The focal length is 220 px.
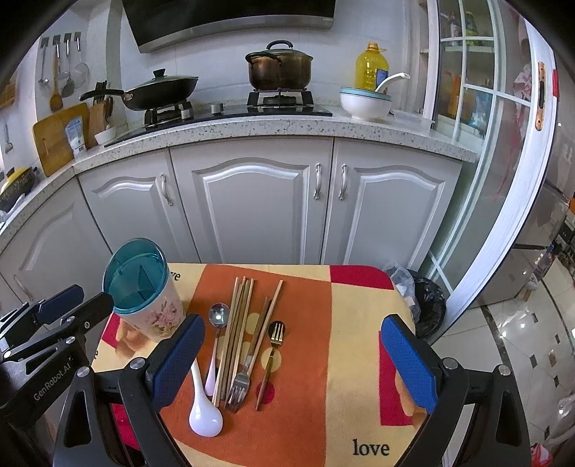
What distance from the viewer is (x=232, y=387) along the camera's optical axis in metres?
0.267

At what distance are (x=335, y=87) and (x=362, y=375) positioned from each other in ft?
3.636

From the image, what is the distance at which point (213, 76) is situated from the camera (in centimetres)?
75.4

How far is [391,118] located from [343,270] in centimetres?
58.3

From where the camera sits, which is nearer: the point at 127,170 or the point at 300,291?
the point at 300,291

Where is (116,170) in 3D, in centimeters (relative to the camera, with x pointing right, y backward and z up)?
(-54.9, -50.6, 26.8)

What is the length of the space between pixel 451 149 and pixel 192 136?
71.1 cm

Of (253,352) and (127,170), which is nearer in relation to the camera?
(253,352)

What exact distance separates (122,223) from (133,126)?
0.671 metres

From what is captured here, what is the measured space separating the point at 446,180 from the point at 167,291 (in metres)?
0.790

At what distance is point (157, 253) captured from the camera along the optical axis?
0.996 feet

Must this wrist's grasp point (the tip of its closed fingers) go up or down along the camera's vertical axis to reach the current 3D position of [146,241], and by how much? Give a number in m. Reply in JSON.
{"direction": "up", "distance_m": 0.058}

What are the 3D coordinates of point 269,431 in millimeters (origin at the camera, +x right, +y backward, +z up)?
(-27, -228, -238)

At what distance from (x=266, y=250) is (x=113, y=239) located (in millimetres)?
652

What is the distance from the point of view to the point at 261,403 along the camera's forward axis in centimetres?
25.9

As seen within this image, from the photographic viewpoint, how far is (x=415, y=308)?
685mm

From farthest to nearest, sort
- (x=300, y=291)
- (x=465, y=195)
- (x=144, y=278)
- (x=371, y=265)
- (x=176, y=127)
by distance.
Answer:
1. (x=371, y=265)
2. (x=465, y=195)
3. (x=176, y=127)
4. (x=300, y=291)
5. (x=144, y=278)

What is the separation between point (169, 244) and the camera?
727 mm

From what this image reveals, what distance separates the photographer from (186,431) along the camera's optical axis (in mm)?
214

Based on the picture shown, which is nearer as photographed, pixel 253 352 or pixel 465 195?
pixel 253 352

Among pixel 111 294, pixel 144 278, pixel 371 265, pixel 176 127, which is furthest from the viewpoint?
pixel 371 265

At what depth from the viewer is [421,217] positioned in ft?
2.173

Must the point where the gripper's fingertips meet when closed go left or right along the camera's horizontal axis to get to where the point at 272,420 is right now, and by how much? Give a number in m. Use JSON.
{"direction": "left", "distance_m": 0.024}

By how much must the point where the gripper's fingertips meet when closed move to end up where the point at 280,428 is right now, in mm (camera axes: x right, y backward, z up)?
(-14, -103, -199)

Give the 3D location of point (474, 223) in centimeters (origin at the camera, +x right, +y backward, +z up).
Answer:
(67.6, -59.8, 11.2)

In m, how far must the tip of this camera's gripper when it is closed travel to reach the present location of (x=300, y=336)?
0.234

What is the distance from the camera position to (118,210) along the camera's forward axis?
24.04 inches
